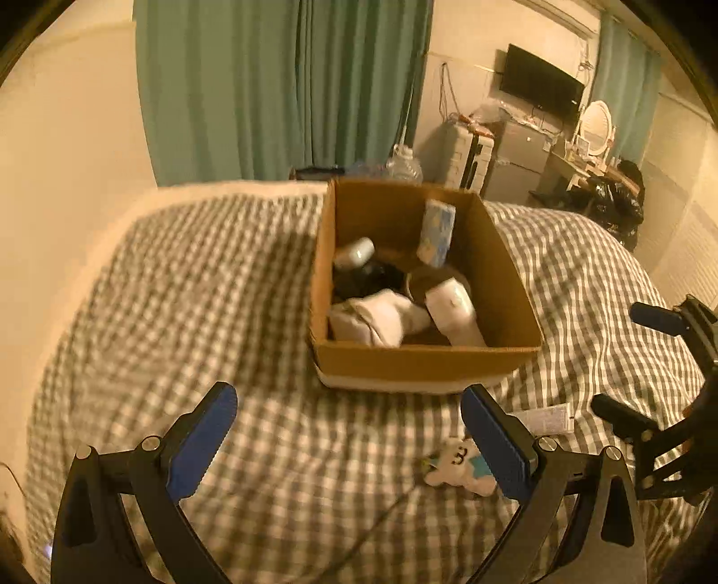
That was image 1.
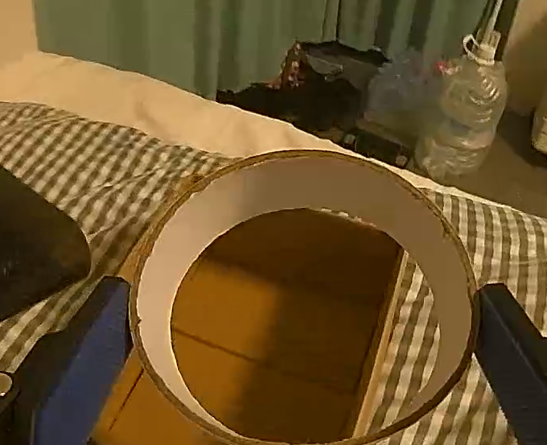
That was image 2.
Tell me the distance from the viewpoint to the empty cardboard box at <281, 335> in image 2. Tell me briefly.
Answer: Looks like 42.1 cm.
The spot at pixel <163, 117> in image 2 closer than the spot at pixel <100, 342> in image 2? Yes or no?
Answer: no
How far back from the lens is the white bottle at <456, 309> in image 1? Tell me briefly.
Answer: Looks like 22.0 cm.
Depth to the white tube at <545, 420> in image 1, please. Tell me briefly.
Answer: Approximately 19.9 cm.
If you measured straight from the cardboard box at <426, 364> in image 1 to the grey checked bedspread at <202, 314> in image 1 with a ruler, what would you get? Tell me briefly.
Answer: My estimate is 23.2 cm.
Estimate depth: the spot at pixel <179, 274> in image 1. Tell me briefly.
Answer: I'd estimate 30.3 cm.
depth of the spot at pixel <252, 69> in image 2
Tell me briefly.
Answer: Its depth is about 181.7 cm.
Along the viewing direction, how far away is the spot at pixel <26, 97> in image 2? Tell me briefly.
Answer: I'd say 73.9 cm.
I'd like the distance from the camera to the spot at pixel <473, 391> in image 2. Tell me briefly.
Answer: Estimated at 35.8 cm.
